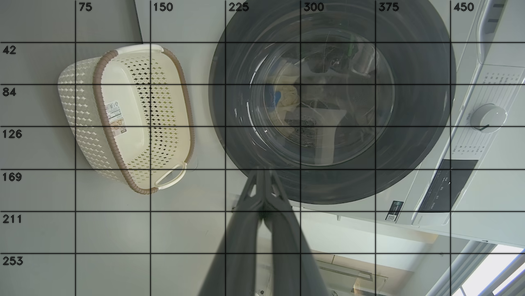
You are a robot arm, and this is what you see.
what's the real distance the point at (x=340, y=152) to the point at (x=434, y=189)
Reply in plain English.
It comes to 0.228 m.
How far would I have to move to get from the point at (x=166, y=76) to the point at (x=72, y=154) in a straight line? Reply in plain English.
I'd say 0.263 m.
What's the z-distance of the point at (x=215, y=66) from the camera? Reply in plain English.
About 0.429 m.
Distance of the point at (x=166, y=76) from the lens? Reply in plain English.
0.483 m.
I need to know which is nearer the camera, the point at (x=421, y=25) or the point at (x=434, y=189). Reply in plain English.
The point at (x=421, y=25) is closer.
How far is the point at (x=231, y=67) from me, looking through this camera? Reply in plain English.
It's about 0.432 m away.
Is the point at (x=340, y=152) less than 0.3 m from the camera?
no
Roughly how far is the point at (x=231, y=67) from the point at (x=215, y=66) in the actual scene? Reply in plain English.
Around 0.035 m.
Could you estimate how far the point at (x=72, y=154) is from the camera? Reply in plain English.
Somewhere near 0.415 m.
